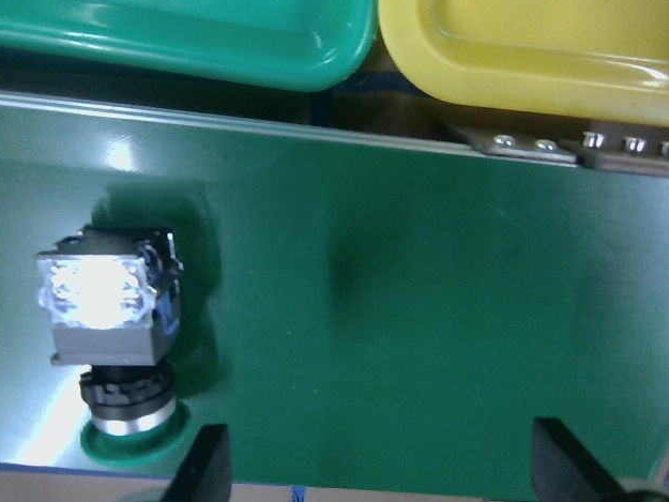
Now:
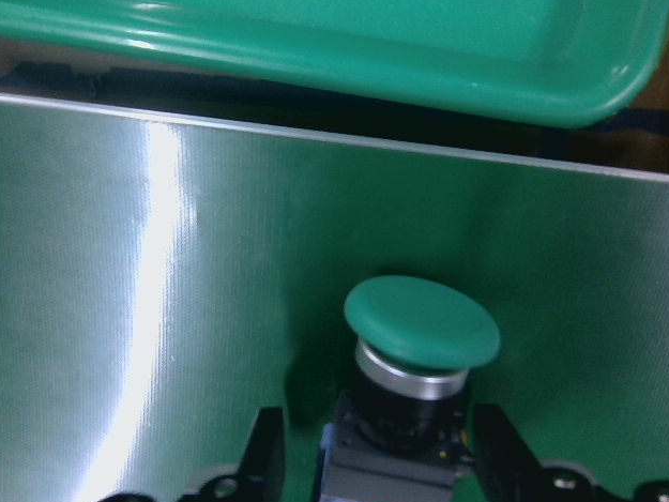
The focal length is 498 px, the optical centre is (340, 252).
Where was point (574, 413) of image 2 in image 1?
[293, 328]
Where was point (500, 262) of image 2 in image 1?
[212, 206]
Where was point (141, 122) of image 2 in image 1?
out of view
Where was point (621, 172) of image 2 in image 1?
[297, 131]
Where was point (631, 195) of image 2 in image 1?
[306, 149]
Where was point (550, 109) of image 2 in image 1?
[290, 74]
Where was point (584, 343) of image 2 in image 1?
[291, 270]
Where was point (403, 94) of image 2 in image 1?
[161, 60]
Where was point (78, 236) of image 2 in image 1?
out of view
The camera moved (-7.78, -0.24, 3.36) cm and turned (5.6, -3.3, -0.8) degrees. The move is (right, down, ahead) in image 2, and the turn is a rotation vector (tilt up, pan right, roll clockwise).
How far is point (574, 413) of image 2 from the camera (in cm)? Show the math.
Same point in image 1: (293, 328)
Lens distortion: small
Corrected for the turn = (293, 328) rotated by (-5.6, 3.3, 0.8) degrees = (320, 378)
Parallax in x = 320 - 574 = -254 px
Pixels from centre = 320 - 340 = -20 px
Depth = (focal length * move right - pixels from centre * move ahead) / parallax = (498 * (-7.78) - (-20) * 3.36) / (-254) = (-3874.44 - (-67.2)) / (-254) = -3807.24 / (-254) = 15.0 cm
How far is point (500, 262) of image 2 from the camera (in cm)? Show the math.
Same point in image 1: (212, 206)
Lens distortion: small
Corrected for the turn = (212, 206) rotated by (-5.6, 3.3, 0.8) degrees = (243, 254)
Parallax in x = 243 - 500 = -257 px
Pixels from centre = 243 - 340 = -97 px
Depth = (focal length * move right - pixels from centre * move ahead) / parallax = (498 * (-7.78) - (-97) * 3.36) / (-257) = (-3874.44 - (-325.92)) / (-257) = -3548.52 / (-257) = 13.8 cm
